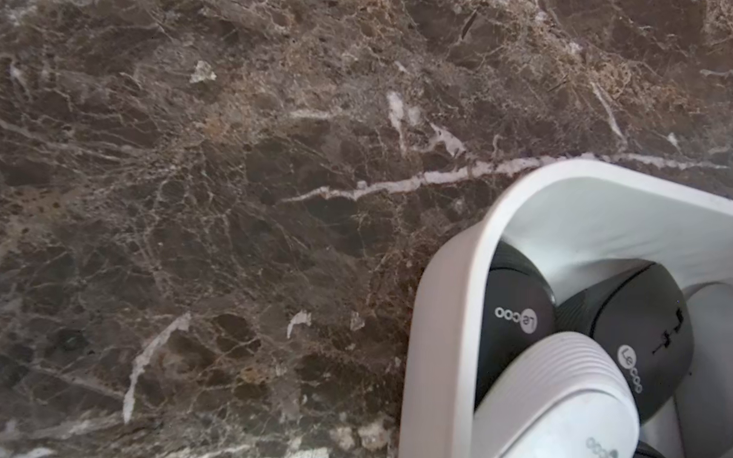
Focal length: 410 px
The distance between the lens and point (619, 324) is 6.9 in.
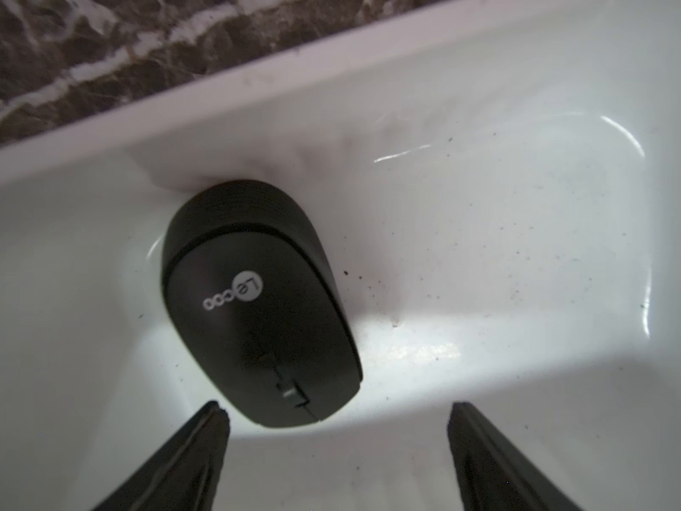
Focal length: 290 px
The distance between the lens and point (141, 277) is 4.7 in.
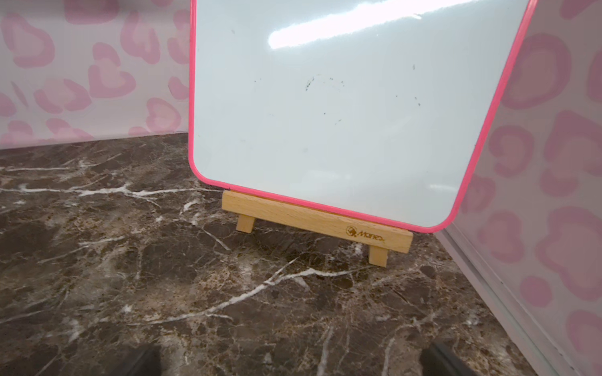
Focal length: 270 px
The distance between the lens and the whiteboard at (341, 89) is 10.0 in.
